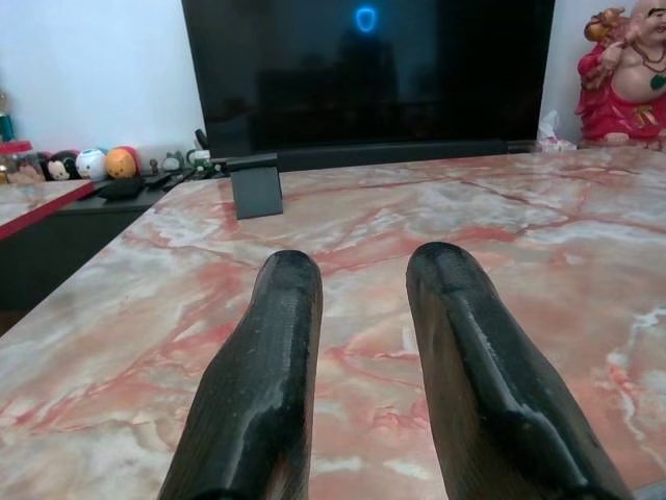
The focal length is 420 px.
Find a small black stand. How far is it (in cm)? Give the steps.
Position in the image: (255, 176)
Endpoints: (251, 156), (259, 215)
Span in pixels = sqrt((259 - 251)^2 + (215 - 156)^2) = 60 px
Real span: about 8.3 cm
Distance = focal length * real span / span in pixels = 420 * 8.3 / 60 = 58.1 cm
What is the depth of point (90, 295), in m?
0.419
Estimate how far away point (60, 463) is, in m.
0.238
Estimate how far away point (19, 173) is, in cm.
140.9
